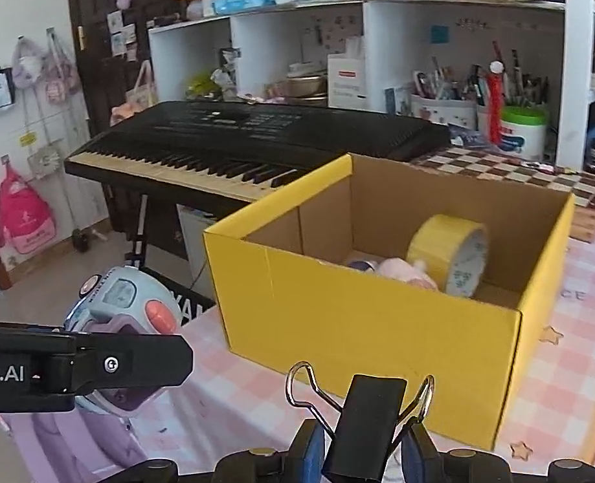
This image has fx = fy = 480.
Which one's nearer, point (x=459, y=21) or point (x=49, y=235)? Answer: Point (x=459, y=21) is in front.
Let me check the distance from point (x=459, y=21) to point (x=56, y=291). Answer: 203.5 centimeters
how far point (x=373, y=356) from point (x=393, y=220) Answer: Looks like 22.6 centimeters.
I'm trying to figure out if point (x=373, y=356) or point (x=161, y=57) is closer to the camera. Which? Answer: Point (x=373, y=356) is closer to the camera.
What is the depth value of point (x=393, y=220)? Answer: About 50.4 centimeters.
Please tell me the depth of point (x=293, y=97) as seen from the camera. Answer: 114.7 centimeters or so.
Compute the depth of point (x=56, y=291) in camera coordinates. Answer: Its depth is about 212.5 centimeters.
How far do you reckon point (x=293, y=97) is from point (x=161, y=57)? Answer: Just about 51.4 centimeters.
